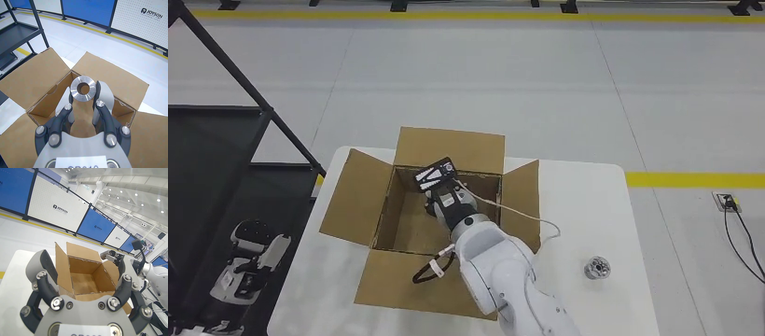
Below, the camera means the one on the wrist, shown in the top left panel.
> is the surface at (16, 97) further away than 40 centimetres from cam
no
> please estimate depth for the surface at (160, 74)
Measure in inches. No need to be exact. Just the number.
51
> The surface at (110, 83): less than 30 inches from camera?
yes
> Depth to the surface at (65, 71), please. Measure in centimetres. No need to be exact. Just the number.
33
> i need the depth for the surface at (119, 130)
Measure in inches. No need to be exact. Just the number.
3
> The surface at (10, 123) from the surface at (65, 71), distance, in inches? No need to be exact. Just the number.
15
